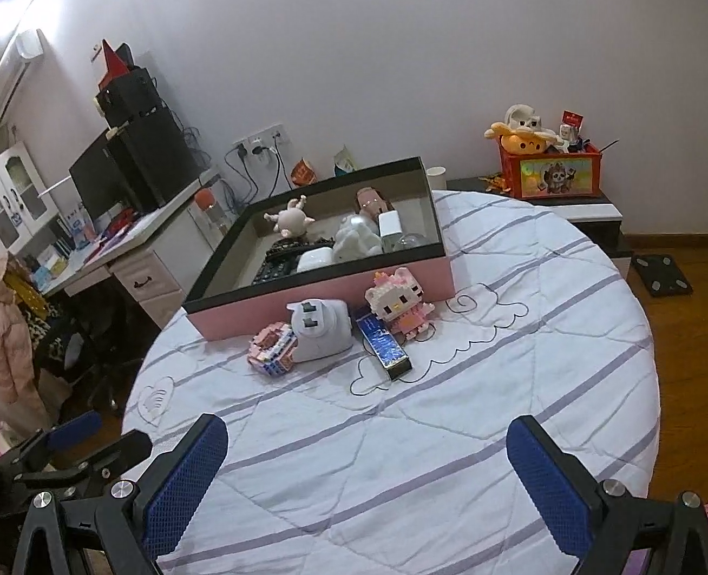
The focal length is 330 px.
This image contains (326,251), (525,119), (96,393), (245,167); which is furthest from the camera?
(96,393)

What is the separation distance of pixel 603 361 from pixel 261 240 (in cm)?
47.8

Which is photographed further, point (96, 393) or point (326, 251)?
point (96, 393)

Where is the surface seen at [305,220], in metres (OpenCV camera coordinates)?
(-0.065, -0.090, 0.436)

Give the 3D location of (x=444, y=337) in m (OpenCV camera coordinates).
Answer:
(0.073, 0.040, 0.261)

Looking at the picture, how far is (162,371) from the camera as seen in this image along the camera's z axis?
0.348m

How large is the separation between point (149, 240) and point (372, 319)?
1.041 metres

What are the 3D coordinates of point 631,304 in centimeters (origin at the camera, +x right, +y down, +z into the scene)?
(24.0, 0.7, 21.6)

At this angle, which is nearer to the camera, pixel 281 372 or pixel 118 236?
pixel 281 372

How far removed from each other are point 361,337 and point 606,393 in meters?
0.208

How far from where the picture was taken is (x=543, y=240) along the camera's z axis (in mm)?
306

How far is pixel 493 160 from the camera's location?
111.9 centimetres

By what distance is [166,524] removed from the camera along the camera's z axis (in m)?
0.060

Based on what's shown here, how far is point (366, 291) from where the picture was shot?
296 millimetres

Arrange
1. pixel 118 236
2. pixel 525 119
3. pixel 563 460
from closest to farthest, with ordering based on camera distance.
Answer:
pixel 563 460 < pixel 525 119 < pixel 118 236

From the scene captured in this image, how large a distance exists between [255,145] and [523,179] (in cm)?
100.8

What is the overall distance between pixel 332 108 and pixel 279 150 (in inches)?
11.13

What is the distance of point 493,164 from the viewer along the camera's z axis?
1.126m

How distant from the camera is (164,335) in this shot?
409 millimetres

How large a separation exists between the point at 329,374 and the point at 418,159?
0.321 metres

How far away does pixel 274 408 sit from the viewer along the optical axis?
0.261 meters

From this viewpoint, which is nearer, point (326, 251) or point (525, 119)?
point (326, 251)

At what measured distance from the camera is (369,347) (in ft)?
0.926
